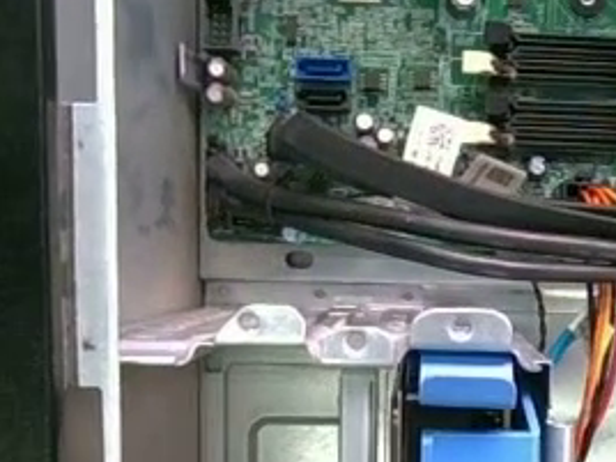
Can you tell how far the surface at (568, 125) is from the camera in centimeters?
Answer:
28.2 cm
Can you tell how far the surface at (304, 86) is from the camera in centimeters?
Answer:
29.4 cm
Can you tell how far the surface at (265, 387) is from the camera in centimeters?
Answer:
31.5 cm
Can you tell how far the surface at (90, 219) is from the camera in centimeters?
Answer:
15.2 cm
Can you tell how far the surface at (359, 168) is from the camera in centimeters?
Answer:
23.1 cm
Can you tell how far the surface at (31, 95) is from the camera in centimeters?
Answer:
14.7 cm
